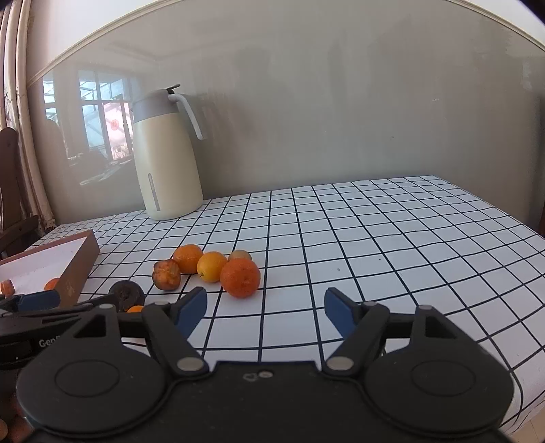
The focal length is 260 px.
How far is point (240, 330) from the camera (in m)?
0.208
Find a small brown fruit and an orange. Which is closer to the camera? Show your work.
Small brown fruit: pixel (165, 276), depth ≈ 26.2 cm
Orange: pixel (241, 276), depth ≈ 23.7 cm
Compare the depths: 23.7 < 26.2
Closer to the camera: orange
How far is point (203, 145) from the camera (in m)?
0.573
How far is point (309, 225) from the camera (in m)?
0.387
